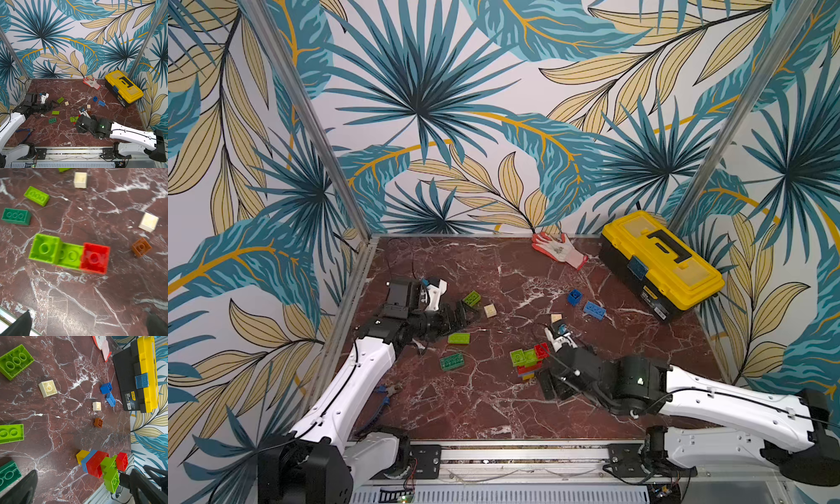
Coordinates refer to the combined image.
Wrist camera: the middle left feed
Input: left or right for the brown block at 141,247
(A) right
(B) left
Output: (A) right
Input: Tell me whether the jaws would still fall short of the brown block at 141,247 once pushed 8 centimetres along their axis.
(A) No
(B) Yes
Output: (B) Yes
